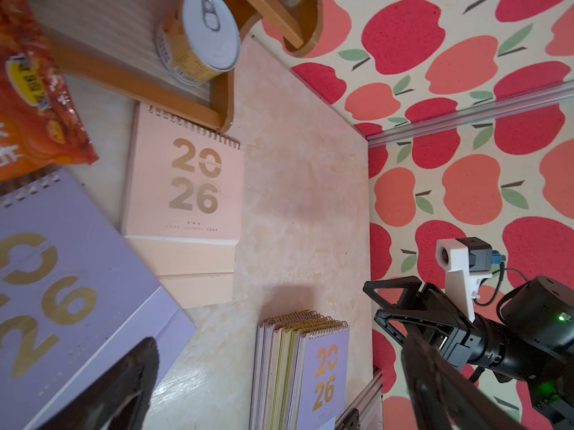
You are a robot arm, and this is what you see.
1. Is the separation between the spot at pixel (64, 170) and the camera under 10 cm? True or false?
false
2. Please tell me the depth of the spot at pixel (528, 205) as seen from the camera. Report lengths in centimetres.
roughly 63.3 cm
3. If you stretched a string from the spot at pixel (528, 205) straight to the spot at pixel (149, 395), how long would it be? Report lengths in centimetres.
roughly 85.9 cm
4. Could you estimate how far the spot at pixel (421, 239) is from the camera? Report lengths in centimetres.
roughly 77.3 cm
